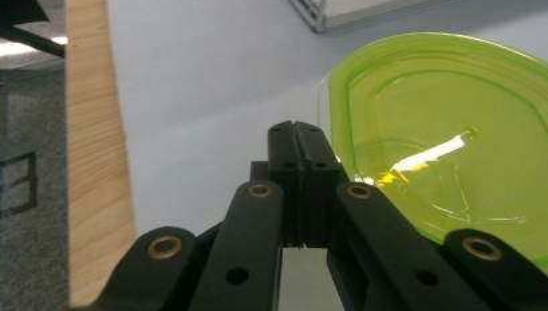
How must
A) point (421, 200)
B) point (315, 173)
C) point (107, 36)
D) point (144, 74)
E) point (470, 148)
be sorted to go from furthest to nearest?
point (107, 36)
point (144, 74)
point (470, 148)
point (421, 200)
point (315, 173)

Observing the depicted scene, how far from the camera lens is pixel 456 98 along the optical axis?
7.21 inches

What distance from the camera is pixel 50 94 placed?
108.2 centimetres

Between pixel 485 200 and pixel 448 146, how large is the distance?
35mm

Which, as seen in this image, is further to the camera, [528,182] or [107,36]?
[107,36]

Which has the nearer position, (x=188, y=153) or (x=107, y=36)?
(x=188, y=153)

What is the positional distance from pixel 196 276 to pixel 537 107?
0.750 feet

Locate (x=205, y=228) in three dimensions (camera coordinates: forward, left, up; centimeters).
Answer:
(14.2, 3.3, -3.6)

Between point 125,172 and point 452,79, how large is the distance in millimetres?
211

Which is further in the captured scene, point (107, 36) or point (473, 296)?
point (107, 36)

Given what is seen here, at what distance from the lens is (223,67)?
196mm

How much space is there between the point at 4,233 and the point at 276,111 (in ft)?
3.418

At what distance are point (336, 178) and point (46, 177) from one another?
111.6cm

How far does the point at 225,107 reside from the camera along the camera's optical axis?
179 millimetres

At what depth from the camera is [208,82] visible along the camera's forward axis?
0.189 metres

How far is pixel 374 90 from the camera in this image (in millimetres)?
181

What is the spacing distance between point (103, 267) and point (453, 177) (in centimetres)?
18.2

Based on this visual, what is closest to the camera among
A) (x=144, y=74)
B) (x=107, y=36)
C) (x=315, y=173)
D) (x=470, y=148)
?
(x=315, y=173)

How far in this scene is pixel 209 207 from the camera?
146 millimetres

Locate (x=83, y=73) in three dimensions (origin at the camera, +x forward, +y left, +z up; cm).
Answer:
(19.6, 13.0, 5.7)

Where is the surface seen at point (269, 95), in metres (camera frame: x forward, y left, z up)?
(0.186, 0.003, 0.038)

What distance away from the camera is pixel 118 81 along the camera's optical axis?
0.189m

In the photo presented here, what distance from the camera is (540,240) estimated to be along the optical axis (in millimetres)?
129
